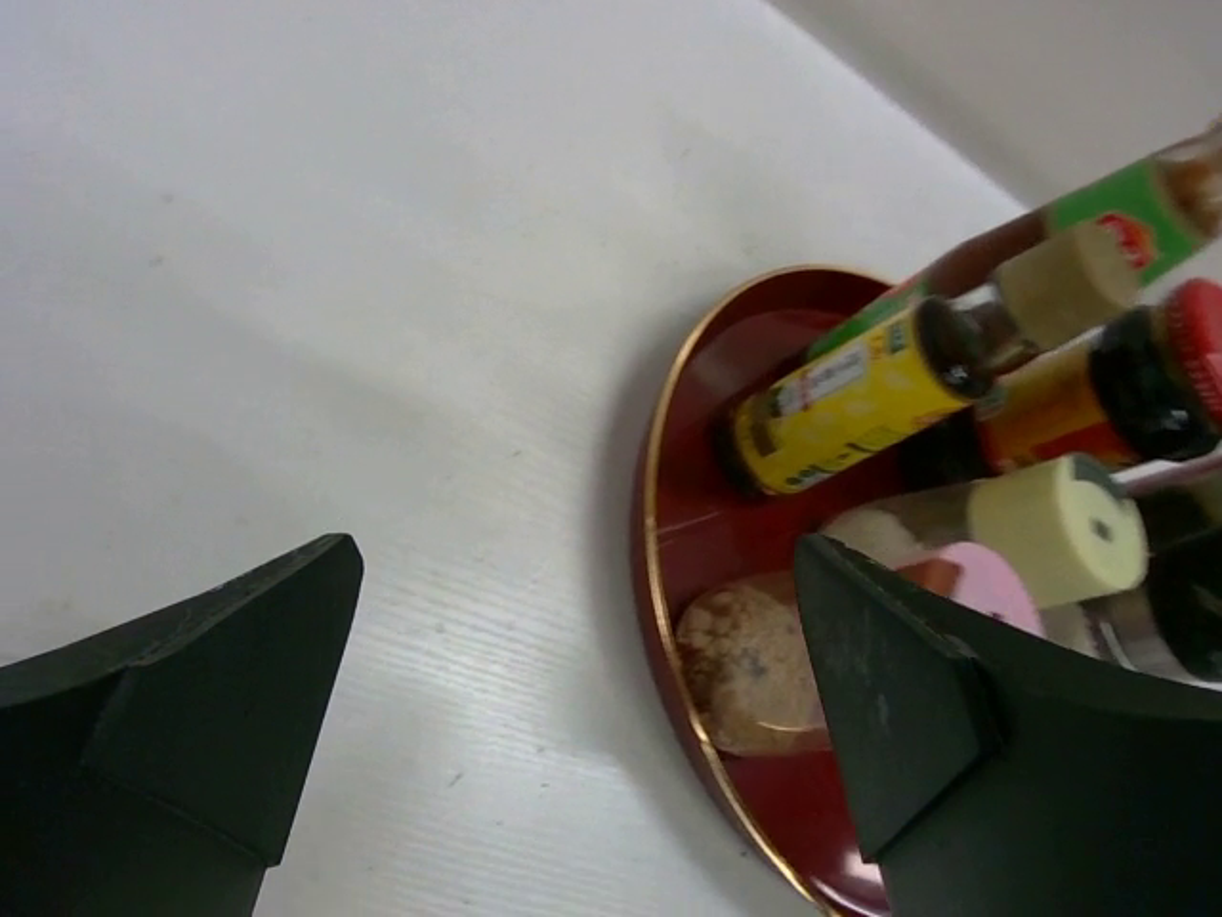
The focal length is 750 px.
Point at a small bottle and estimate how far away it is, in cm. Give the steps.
Pixel: (936, 358)
Edges: (730, 475), (1117, 252)
Size in the image = sqrt((1117 - 730)^2 + (475 - 252)^2) = 447 px
Actual size: about 14.7 cm
Distance from the camera = focal length * actual size / size in the image = 750 * 14.7 / 447 = 24.7 cm
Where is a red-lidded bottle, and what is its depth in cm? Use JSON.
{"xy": [1131, 396], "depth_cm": 28.3}
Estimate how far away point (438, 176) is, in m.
0.29
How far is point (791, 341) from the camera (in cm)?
36.2
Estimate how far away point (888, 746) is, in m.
0.10
